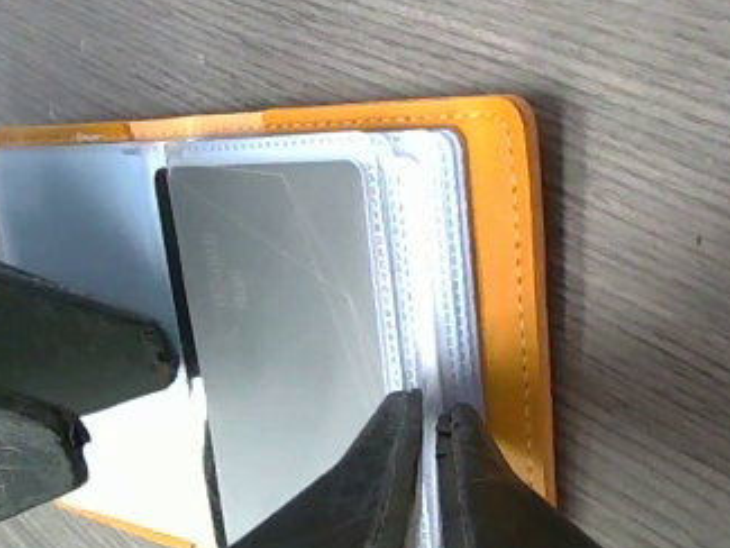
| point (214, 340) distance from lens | 181 millimetres. |
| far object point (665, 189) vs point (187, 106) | Point (187, 106). |
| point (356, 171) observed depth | 148 millimetres. |
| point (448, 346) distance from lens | 146 millimetres. |
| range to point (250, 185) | 165 millimetres. |
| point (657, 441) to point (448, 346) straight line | 37 millimetres. |
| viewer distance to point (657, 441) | 134 millimetres. |
